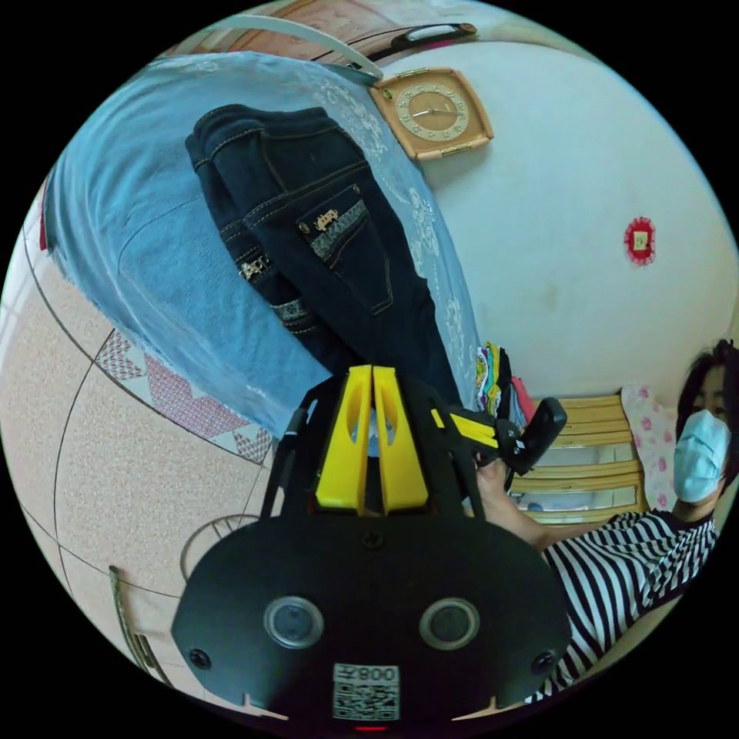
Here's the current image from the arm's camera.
### What's the camera's distance to point (272, 362), in centimeters?
28.2

### I need to know: is point (349, 228) over 10cm from the camera? Reply YES or NO.
YES.

### Work out how far point (221, 276) is from the camera's viewpoint. Give it in centimeters.
20.0

### Distance of point (534, 504) from the lens, in centimeters?
182.9

### Please tell me whether point (430, 300) or point (315, 354) is farther from the camera.
point (430, 300)

### How far do you reckon point (349, 228) is from point (430, 300), in centimeters?
42.2

